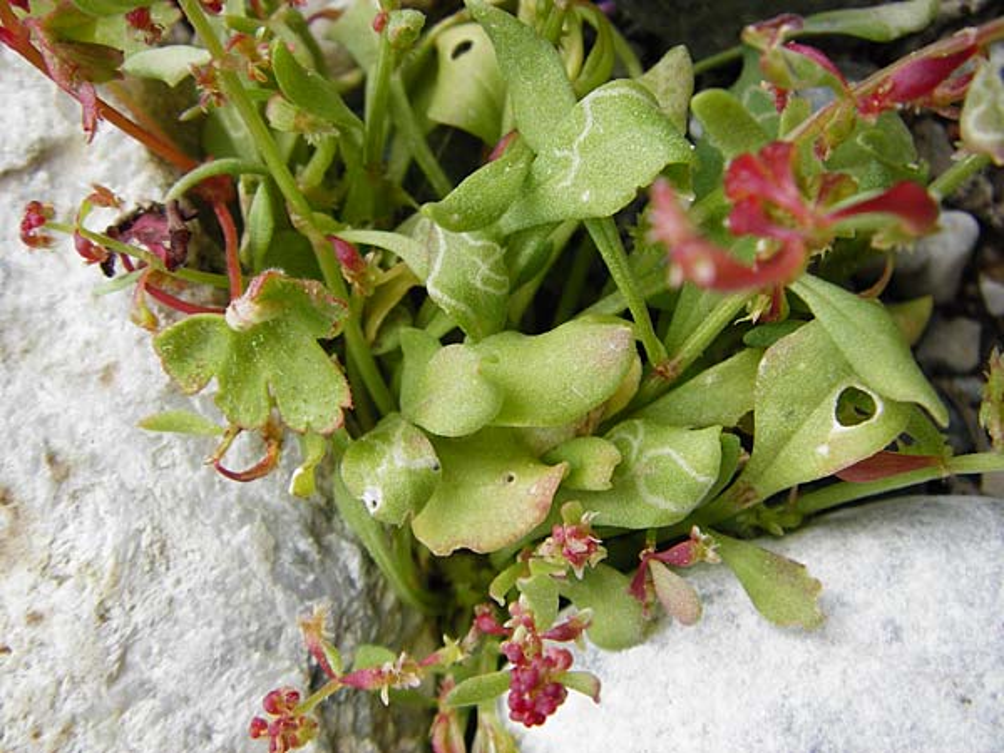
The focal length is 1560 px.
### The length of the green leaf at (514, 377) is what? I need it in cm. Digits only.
2.6

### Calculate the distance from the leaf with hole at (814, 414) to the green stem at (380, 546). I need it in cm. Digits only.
5.5

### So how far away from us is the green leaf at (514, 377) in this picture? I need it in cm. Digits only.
17.7

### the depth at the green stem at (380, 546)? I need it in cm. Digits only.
19.1

